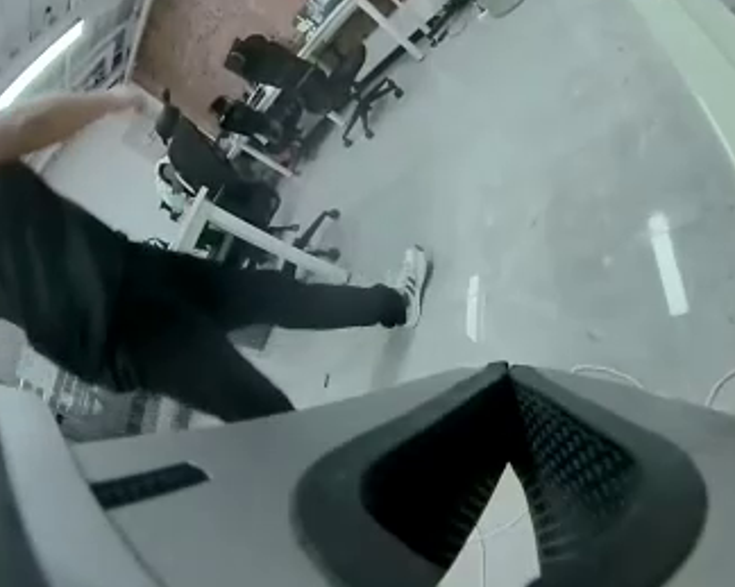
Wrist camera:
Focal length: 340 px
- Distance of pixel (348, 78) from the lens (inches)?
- Somewhere near 90.8 inches.
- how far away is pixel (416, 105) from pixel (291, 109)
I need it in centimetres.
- Close to 223.2 centimetres.
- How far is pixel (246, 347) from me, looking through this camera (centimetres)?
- About 257.8 centimetres from the camera.
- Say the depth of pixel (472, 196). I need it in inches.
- It's roughly 49.2 inches from the lens.
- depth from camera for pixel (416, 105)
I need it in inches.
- Its depth is about 80.8 inches.
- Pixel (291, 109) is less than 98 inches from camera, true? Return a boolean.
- False
